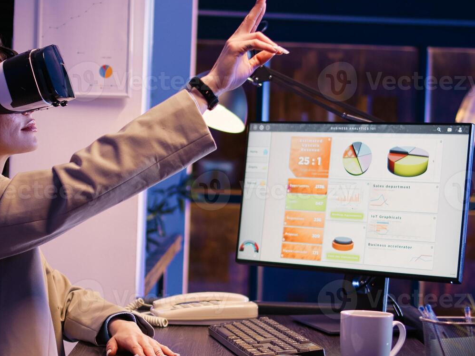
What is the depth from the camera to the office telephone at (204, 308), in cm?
159.1
